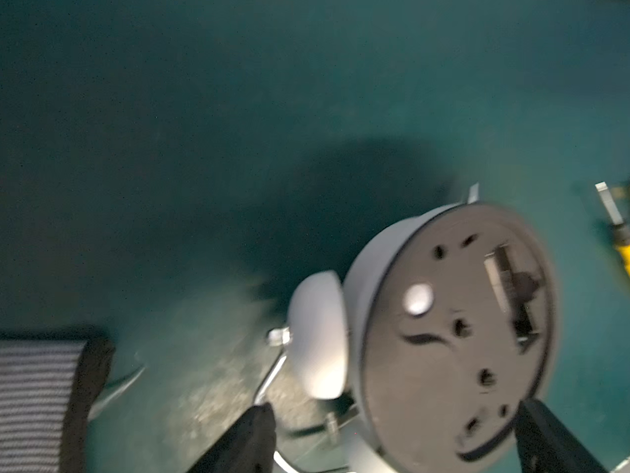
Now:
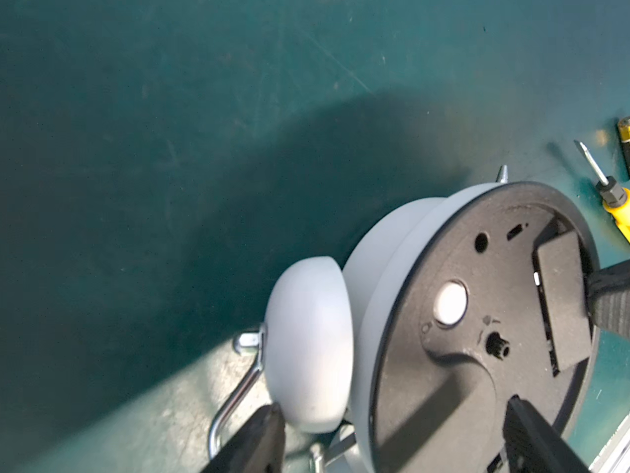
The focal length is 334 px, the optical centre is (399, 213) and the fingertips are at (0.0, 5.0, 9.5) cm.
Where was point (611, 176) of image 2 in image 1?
[624, 220]
